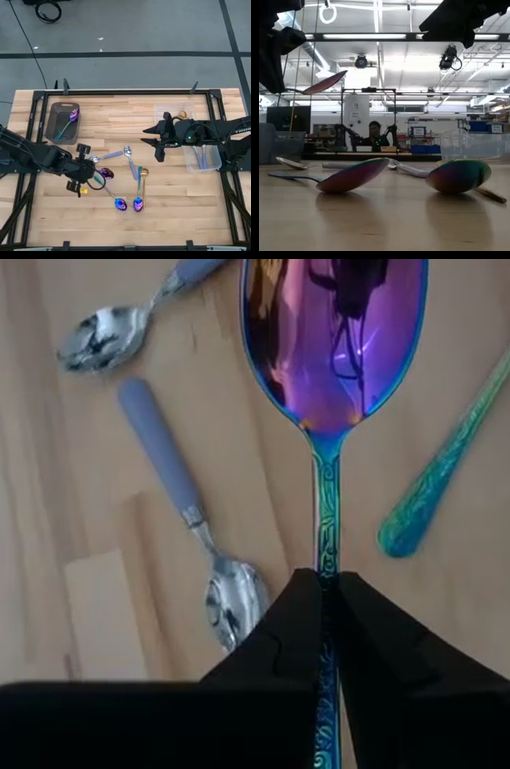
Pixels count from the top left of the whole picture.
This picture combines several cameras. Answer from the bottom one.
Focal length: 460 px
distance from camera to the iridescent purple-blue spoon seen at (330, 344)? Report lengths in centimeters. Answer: 10.0 centimeters
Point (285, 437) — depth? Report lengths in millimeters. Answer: 229 millimeters
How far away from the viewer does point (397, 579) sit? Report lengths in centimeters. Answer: 20.6 centimeters
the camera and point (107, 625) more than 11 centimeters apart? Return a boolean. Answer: True
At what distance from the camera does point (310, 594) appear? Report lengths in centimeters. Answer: 9.0 centimeters
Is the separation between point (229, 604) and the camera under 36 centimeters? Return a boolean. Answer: True
